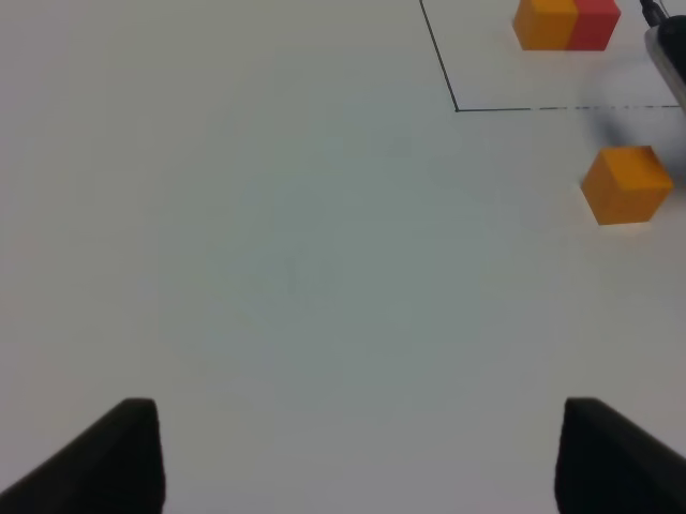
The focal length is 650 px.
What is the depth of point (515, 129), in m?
0.444
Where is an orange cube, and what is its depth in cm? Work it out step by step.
Position in the image: (628, 183)
Opposite edges: (581, 187), (672, 182)
Span in pixels = sqrt((672 - 581)**2 + (187 - 182)**2) = 91 px
Actual span ~ 5.1 cm
Distance from the camera = focal length * actual span / span in pixels = 650 * 5.1 / 91 = 36.4 cm
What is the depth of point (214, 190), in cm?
39.2
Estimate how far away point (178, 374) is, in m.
0.308
